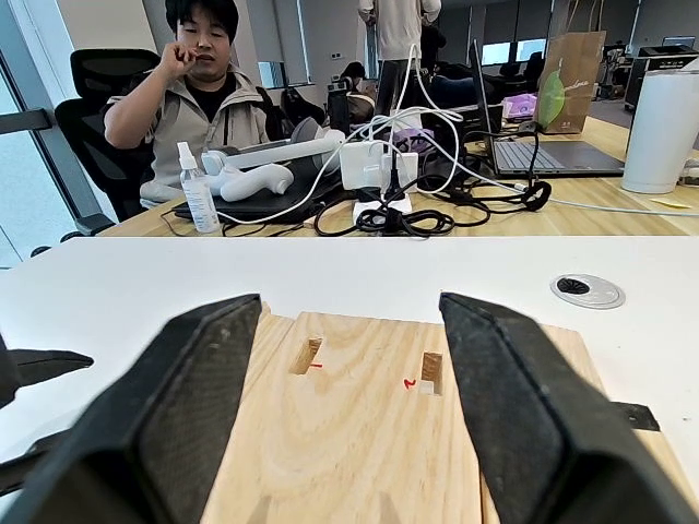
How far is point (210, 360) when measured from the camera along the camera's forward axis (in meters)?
0.069

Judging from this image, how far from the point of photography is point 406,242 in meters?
0.438

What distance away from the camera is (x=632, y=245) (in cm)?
37.6

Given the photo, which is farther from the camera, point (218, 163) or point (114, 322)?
point (218, 163)

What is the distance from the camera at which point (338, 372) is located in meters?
0.219

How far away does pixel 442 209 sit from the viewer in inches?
22.15

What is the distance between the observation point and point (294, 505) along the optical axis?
0.151 m

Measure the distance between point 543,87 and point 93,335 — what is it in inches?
53.09

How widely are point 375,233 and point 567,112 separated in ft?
3.173

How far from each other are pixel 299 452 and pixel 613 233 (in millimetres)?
468

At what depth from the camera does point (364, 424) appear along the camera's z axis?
18.4 centimetres

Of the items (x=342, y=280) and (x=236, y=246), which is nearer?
(x=342, y=280)

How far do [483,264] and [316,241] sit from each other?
0.222 meters

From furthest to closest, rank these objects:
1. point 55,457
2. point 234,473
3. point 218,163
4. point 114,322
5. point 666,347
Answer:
point 218,163 → point 114,322 → point 666,347 → point 234,473 → point 55,457

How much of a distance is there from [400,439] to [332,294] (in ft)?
0.635

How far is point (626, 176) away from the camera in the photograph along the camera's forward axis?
55.7cm

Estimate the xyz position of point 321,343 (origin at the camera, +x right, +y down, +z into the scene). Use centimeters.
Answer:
(-2.1, 4.6, 24.5)

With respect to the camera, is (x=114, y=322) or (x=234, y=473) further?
(x=114, y=322)

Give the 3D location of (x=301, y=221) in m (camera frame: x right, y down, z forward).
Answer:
(-0.080, -0.103, 0.561)

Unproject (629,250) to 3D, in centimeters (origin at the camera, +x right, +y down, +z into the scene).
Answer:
(31.0, -3.4, 36.7)

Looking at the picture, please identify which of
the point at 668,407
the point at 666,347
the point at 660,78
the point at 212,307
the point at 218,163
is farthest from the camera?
the point at 218,163

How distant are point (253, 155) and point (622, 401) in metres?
0.623

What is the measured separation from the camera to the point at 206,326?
7.1 cm
